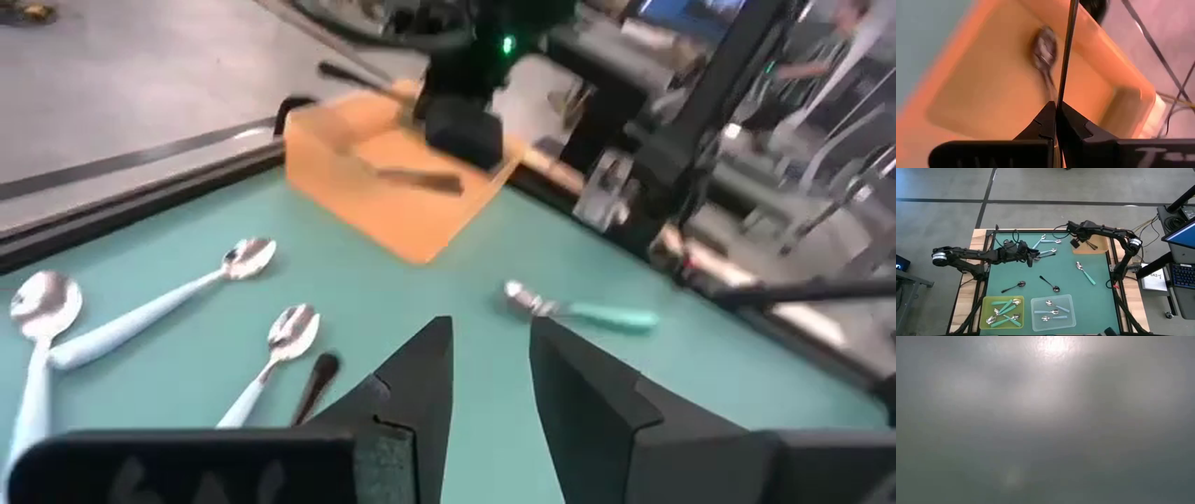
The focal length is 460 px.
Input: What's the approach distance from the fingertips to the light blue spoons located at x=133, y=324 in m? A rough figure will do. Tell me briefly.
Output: Around 0.15 metres forward.
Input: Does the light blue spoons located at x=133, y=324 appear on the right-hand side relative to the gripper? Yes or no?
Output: no
